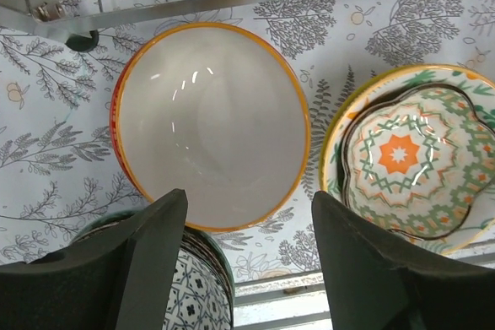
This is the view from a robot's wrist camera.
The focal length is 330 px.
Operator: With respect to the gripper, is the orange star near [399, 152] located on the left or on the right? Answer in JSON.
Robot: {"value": "right"}
